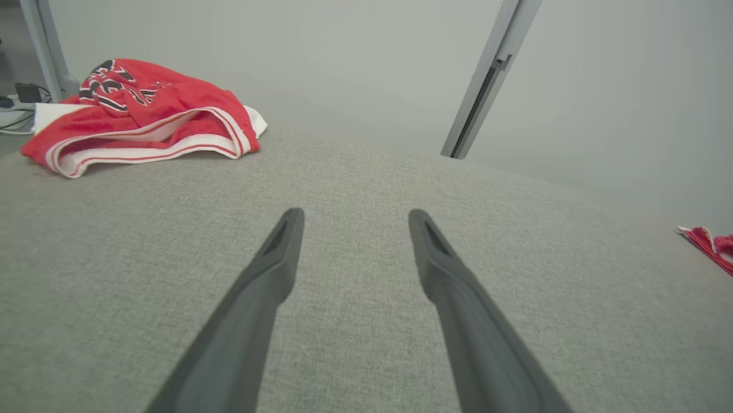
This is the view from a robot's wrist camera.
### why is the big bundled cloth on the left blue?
it's actually red, with white and black on it.

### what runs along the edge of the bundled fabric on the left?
it has white trim with a thin red stripe along it.

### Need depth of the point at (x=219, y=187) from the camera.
9.9 inches

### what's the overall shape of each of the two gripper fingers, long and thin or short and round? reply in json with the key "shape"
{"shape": "long and thin"}

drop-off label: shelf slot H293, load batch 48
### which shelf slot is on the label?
slot H293

